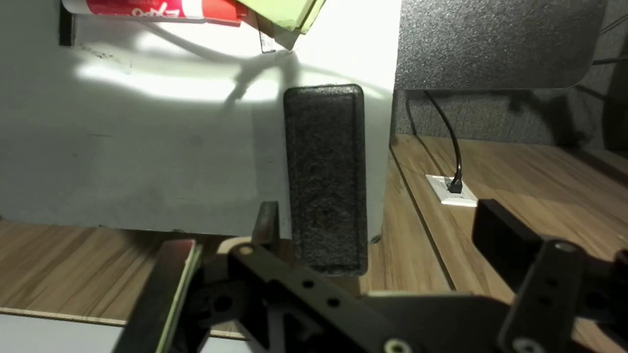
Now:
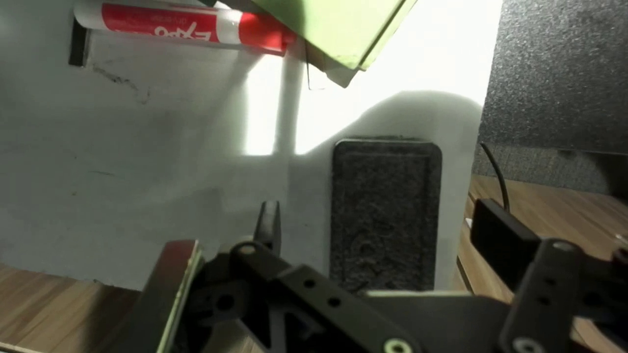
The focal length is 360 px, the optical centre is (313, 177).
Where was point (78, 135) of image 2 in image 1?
[73, 105]
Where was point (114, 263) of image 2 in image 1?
[116, 208]
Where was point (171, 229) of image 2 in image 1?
[161, 176]
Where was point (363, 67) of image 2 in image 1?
[302, 31]
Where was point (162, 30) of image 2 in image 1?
[138, 11]
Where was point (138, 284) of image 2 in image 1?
[138, 223]
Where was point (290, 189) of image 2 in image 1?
[255, 134]
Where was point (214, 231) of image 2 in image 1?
[197, 174]
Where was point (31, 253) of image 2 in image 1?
[43, 208]
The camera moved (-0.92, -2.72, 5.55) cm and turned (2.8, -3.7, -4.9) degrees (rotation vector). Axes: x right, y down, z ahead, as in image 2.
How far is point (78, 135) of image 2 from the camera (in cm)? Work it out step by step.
In image 1: (73, 105)
Lens distortion: small
Without the rotation = (73, 105) rotated by (-2.8, 3.7, 4.9) degrees = (113, 107)
Parallax in x = 113 − 78 = 35 px
Pixels from centre = 113 − 313 = -200 px
Depth = (focal length × move right − pixels from centre × move ahead) ÷ parallax = (360 × (-0.92) − (-200) × 5.55) ÷ 35 = (-331.2 − (-1110)) ÷ 35 = 778.8 ÷ 35 = 22.3 cm
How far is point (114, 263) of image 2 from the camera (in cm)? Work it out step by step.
In image 1: (116, 208)
Lens distortion: small
Without the rotation = (116, 208) rotated by (-2.8, 3.7, 4.9) degrees = (142, 209)
Parallax in y = 209 − 263 = -54 px
Pixels from centre = 209 − 177 = 32 px
Depth = (focal length × move down − pixels from centre × move ahead) ÷ parallax = (360 × (-2.72) − 32 × 5.55) ÷ (-54) = (-979.2 − 177.6) ÷ (-54) = -1156.8 ÷ (-54) = 21.4 cm
